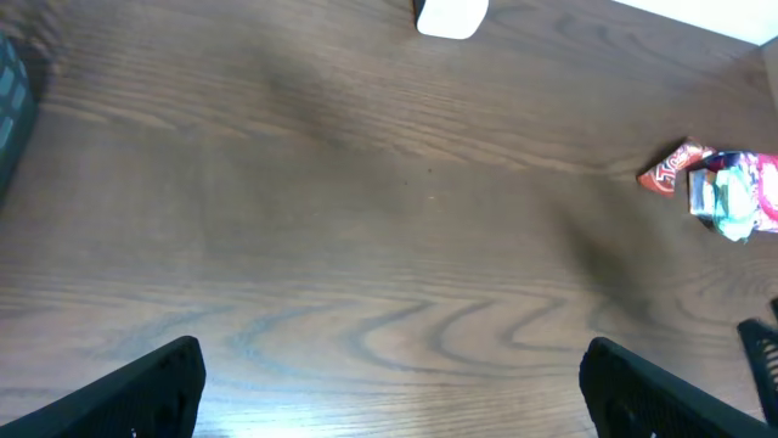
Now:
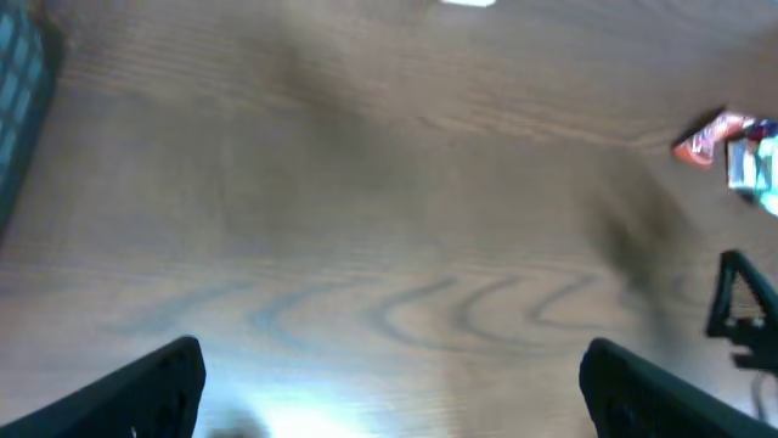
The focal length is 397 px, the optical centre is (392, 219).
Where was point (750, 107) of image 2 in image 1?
[708, 139]
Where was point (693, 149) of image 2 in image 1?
[657, 177]
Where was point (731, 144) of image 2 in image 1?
[691, 173]
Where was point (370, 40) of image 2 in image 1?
[351, 70]
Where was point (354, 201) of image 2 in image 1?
[333, 226]
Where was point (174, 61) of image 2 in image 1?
[159, 87]
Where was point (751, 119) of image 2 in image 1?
[710, 150]
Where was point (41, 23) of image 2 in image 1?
[25, 49]
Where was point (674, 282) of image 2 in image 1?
[639, 305]
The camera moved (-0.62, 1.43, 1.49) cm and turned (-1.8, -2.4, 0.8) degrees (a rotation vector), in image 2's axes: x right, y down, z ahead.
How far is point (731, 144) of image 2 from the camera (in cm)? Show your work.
Match in image 1: (691, 173)
Lens distortion: small
With the camera's turn undone = (691, 173) rotated by (1.8, 2.4, -0.8) degrees = (719, 154)
Disparity in x = 719 - 731 = -12 px
Pixels from centre = 719 - 392 = 327 px
Depth = (focal length * move right - pixels from centre * move ahead) / disparity = (397 * (-0.62) - 327 * 1.49) / (-12) = (-246.14 - 487.23) / (-12) = -733.37 / (-12) = 61.1 cm
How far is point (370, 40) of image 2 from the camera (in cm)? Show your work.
Match in image 1: (351, 70)
Lens distortion: small
With the camera's turn undone = (351, 70) rotated by (1.8, 2.4, -0.8) degrees = (365, 57)
Disparity in y = 57 - 40 = 17 px
Pixels from centre = 57 - 219 = -162 px
Depth = (focal length * move down - pixels from centre * move ahead) / disparity = (397 * 1.43 - (-162) * 1.49) / 17 = (567.71 - (-241.38)) / 17 = 809.09 / 17 = 47.6 cm
